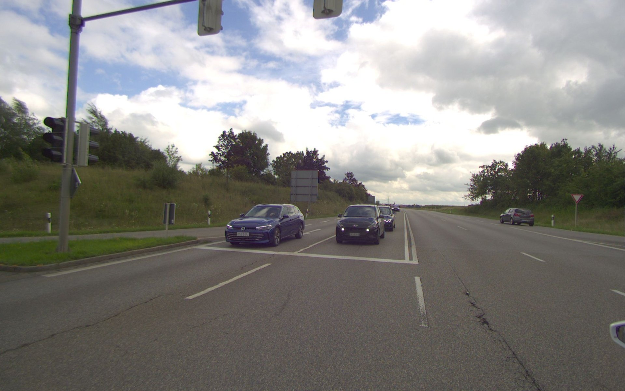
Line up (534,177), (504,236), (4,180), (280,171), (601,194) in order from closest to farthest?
(504,236)
(4,180)
(601,194)
(534,177)
(280,171)

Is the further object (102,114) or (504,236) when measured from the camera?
(102,114)

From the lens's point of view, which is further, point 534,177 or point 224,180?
point 534,177

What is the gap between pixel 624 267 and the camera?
7.78 meters

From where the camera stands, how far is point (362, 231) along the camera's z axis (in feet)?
39.5

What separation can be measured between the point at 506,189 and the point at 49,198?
2470 inches

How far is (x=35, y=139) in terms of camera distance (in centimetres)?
3484

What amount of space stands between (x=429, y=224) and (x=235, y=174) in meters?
31.9

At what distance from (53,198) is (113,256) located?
55.7 feet

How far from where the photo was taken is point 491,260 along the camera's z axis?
843cm

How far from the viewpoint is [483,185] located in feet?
205

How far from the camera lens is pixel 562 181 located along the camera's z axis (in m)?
41.9

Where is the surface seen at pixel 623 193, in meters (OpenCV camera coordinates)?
(29.11, -0.43, 30.20)

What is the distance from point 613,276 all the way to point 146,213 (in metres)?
24.4

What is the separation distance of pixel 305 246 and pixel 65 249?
21.2ft

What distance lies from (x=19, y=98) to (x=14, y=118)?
6.81 feet

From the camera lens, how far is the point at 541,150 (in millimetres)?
46851

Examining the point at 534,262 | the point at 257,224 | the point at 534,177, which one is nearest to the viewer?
the point at 534,262

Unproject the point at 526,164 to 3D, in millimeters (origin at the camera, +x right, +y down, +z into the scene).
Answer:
(31762, -4849, 48154)

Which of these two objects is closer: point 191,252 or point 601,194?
point 191,252

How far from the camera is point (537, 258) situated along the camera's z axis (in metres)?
8.96

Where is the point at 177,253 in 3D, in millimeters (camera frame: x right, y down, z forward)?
(-3805, 1492, 8874)

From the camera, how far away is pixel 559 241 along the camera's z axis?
1346 centimetres
